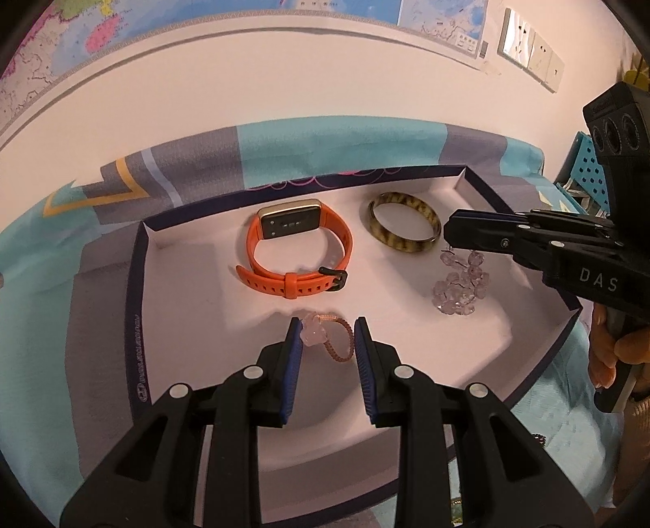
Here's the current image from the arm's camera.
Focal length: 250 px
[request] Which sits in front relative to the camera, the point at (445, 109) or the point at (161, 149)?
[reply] the point at (161, 149)
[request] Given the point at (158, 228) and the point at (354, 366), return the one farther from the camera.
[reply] the point at (158, 228)
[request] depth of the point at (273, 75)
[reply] 17.6 centimeters
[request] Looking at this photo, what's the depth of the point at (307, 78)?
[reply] 18.9 centimeters
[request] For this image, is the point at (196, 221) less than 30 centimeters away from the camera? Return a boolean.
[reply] true
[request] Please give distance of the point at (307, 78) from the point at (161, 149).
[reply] 15.1 centimeters
